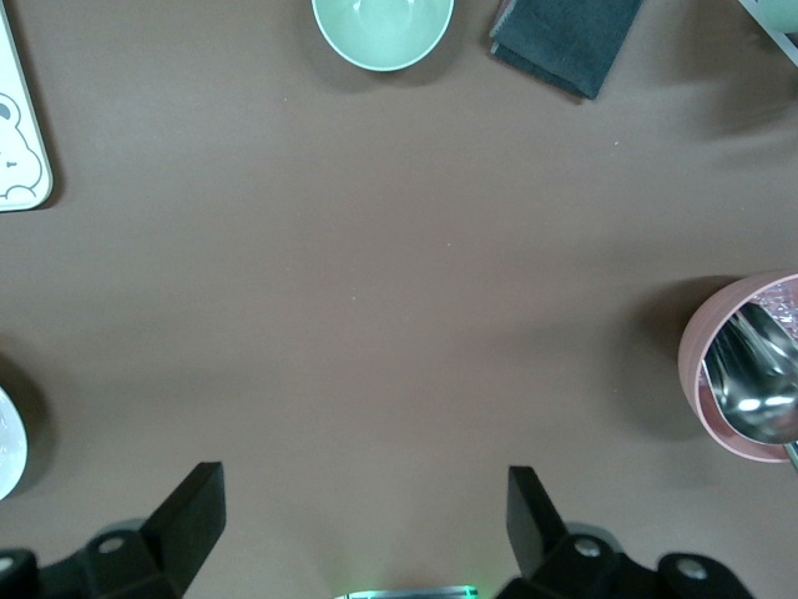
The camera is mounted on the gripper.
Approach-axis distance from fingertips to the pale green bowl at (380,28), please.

0.321 meters

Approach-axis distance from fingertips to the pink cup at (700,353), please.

0.305 meters

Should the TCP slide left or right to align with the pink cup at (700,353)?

right

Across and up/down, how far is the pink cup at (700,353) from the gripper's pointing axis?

right 0.308 meters and down 0.028 meters

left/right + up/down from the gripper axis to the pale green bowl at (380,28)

left 0.006 meters and up 0.281 meters

